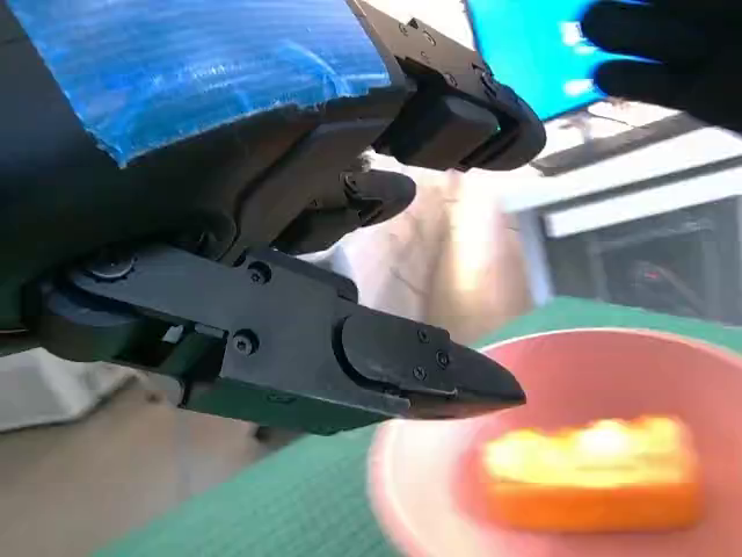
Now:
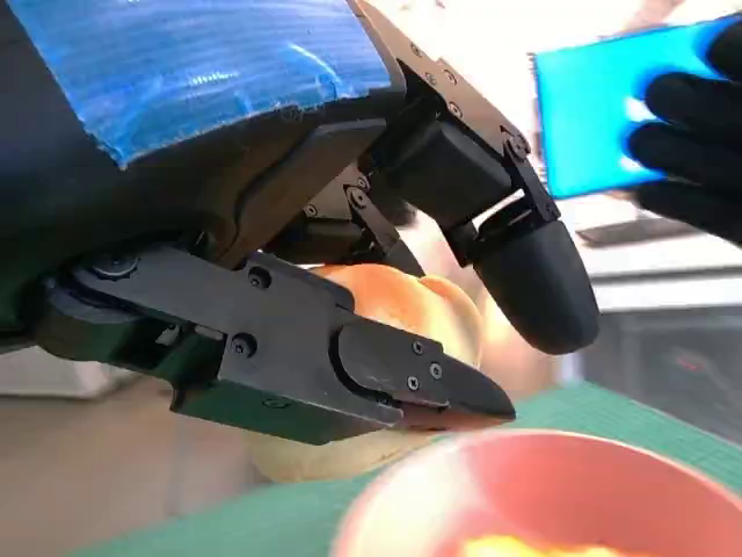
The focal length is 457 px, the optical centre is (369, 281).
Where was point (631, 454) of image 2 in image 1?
[621, 330]
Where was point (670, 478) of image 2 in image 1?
[658, 342]
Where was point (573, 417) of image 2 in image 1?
[559, 327]
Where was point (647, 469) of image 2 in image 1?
[637, 340]
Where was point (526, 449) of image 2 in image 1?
[528, 349]
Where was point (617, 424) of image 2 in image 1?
[599, 324]
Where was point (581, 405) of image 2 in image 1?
[564, 316]
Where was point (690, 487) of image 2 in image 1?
[676, 345]
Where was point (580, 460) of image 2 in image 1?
[577, 347]
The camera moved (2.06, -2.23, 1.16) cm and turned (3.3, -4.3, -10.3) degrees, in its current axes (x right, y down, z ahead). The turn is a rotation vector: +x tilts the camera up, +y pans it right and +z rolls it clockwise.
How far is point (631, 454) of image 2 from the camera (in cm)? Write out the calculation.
In image 1: (621, 330)
Lens distortion: small
Corrected for the turn = (621, 330) rotated by (-3.3, 4.3, 10.3) degrees = (654, 410)
Disparity in y = 410 - 454 = -44 px
Pixels from centre = 410 - 281 = 129 px
Depth = (focal length * move down - pixels from centre * move ahead) / disparity = (457 * (-2.23) - 129 * 1.16) / (-44) = (-1019.11 - 149.64) / (-44) = -1168.75 / (-44) = 26.6 cm
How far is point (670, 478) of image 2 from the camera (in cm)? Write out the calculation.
In image 1: (658, 342)
Lens distortion: small
Corrected for the turn = (658, 342) rotated by (-3.3, 4.3, 10.3) degrees = (693, 430)
Disparity in y = 430 - 478 = -48 px
Pixels from centre = 430 - 281 = 149 px
Depth = (focal length * move down - pixels from centre * move ahead) / disparity = (457 * (-2.23) - 149 * 1.16) / (-48) = (-1019.11 - 172.84) / (-48) = -1191.95 / (-48) = 24.8 cm
